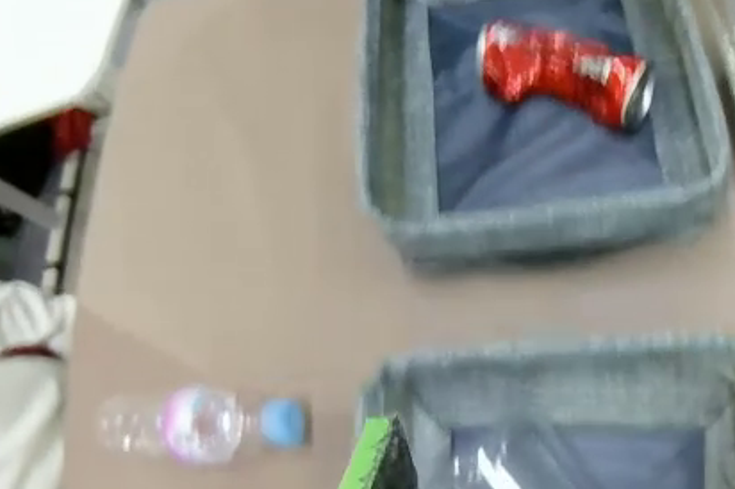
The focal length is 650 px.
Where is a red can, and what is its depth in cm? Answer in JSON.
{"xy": [523, 59], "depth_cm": 44.1}
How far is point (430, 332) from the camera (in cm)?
43.4
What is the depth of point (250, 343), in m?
0.460
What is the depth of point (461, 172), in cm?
46.5
